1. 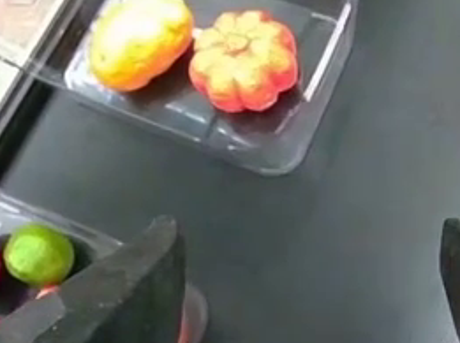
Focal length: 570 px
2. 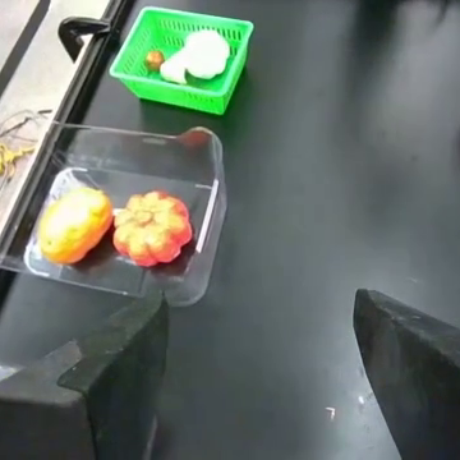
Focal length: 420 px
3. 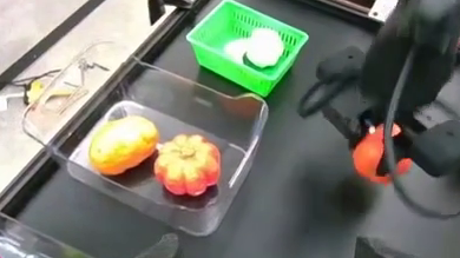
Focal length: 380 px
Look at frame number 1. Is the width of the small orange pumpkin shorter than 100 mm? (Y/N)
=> Y
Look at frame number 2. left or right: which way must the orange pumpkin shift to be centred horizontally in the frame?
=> right
